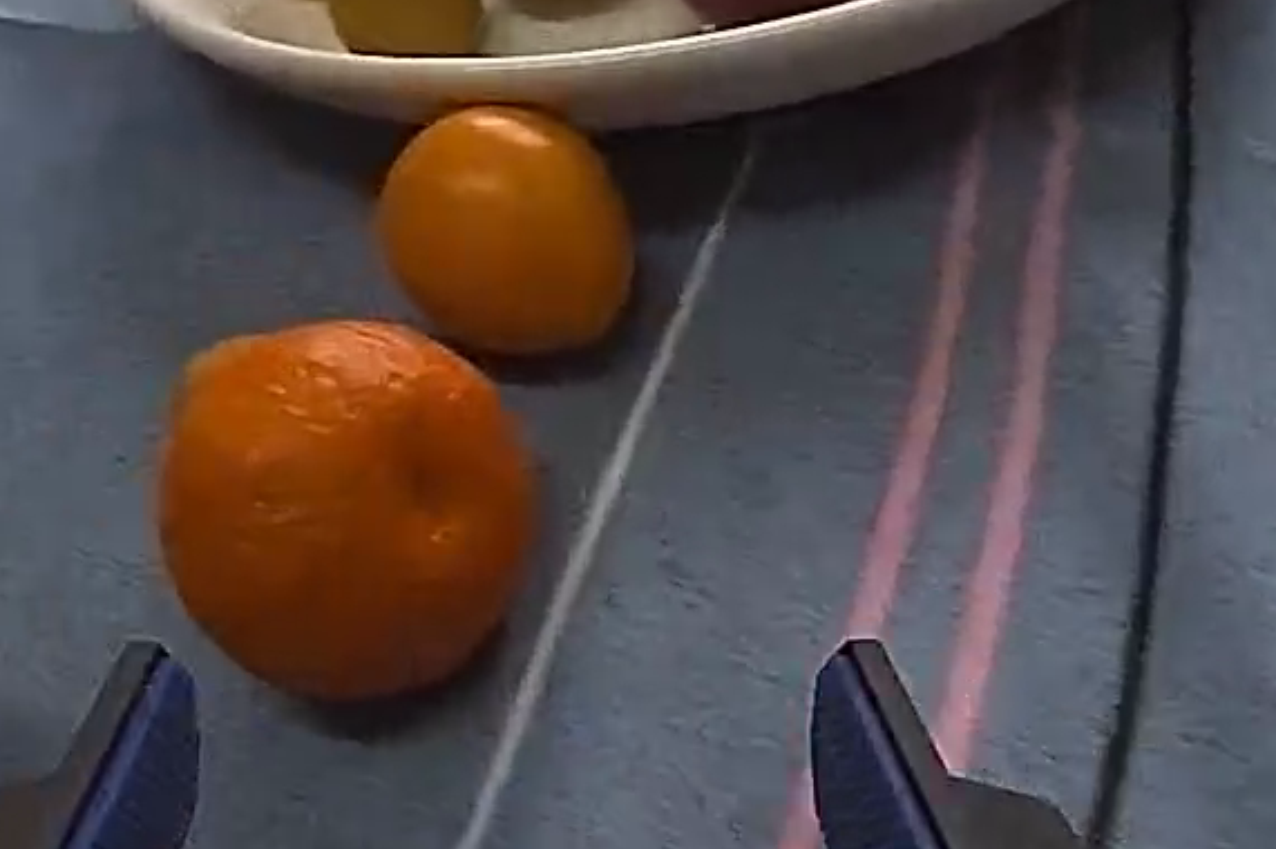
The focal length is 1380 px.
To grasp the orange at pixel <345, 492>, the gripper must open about 2 inches.
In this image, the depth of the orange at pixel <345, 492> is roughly 6 inches.
